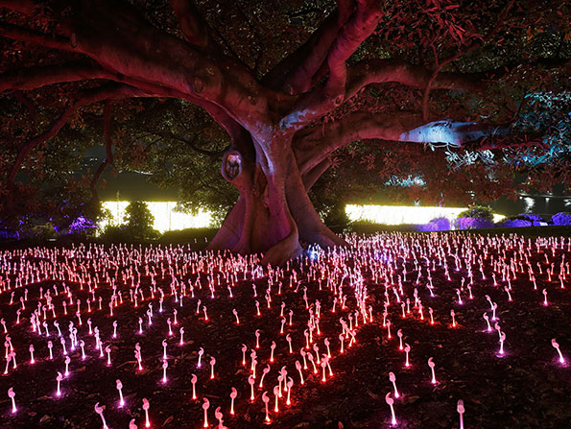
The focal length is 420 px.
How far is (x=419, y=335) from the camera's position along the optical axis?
502cm

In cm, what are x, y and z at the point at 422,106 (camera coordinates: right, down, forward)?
(344, -271, 1059)

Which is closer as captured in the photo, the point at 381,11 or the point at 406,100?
the point at 381,11

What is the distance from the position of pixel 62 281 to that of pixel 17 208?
7014mm

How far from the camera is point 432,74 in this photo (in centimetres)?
943

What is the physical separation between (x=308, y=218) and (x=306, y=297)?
5.38 m

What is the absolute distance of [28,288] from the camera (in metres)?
8.95

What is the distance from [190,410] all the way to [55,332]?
3.33 meters

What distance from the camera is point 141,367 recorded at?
4.70 meters

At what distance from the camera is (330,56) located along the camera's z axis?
25.5 feet

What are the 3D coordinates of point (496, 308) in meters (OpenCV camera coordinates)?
(2.85, 1.27, 5.66)

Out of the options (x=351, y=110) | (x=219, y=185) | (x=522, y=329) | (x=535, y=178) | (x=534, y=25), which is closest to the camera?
(x=522, y=329)

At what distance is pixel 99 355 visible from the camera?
5.12 m

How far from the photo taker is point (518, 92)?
1044 centimetres

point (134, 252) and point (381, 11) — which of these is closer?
point (381, 11)

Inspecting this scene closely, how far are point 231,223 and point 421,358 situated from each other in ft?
30.4

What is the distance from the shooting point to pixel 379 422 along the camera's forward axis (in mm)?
3258

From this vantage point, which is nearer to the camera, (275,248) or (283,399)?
(283,399)

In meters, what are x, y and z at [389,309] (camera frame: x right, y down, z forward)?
(1.52, 1.39, 6.15)

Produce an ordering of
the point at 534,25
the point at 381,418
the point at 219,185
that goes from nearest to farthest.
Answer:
the point at 381,418
the point at 534,25
the point at 219,185

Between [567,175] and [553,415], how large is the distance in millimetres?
5280

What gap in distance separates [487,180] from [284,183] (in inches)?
283

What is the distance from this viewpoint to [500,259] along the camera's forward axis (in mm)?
8435
